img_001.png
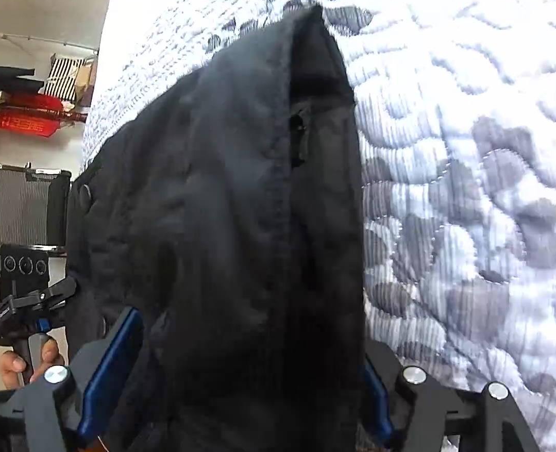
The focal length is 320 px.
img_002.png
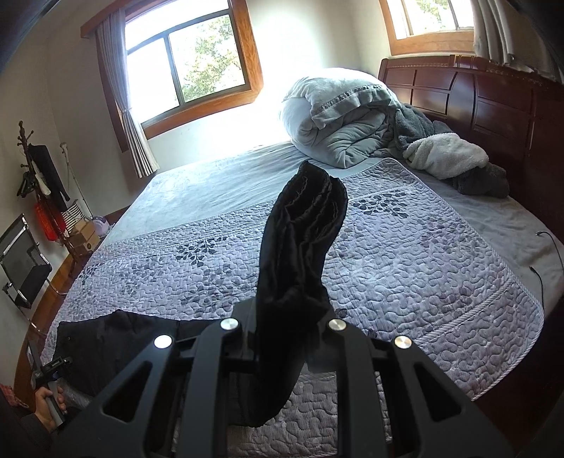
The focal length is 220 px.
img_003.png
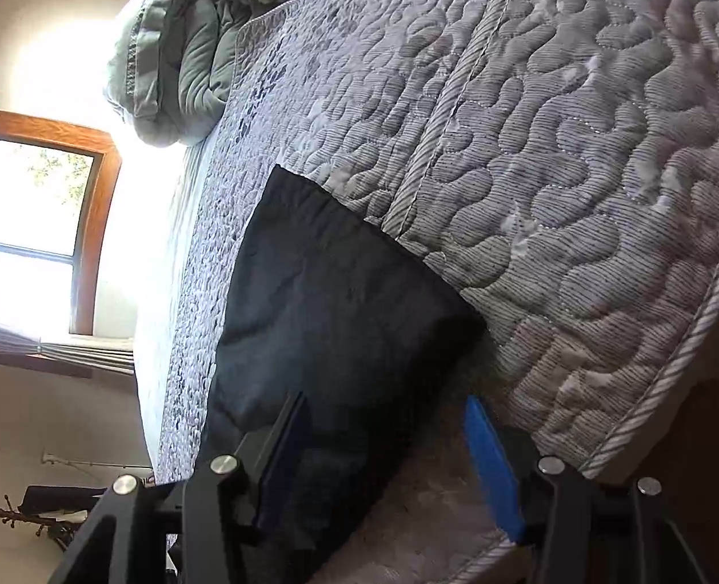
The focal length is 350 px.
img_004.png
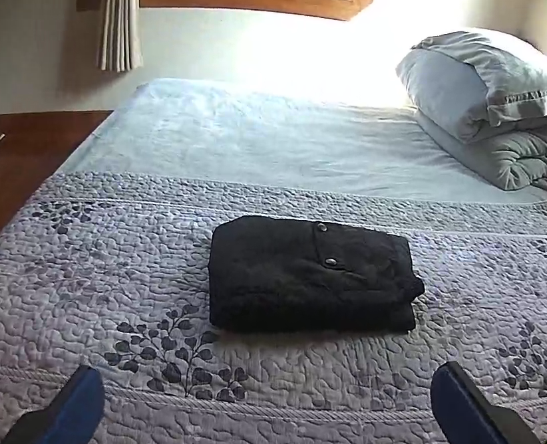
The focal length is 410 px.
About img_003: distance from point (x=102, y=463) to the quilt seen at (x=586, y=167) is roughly 3585 mm
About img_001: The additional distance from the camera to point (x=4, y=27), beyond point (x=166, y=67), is 1050 mm.
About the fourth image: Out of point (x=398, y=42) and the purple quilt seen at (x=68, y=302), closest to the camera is the purple quilt seen at (x=68, y=302).
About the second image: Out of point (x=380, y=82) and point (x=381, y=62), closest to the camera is point (x=380, y=82).
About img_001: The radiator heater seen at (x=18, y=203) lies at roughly 1342 mm from the camera.
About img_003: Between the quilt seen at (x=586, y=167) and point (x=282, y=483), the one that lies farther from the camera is the quilt seen at (x=586, y=167).
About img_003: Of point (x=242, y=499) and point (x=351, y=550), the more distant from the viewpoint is point (x=351, y=550).
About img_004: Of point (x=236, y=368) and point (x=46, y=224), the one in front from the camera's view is point (x=236, y=368).
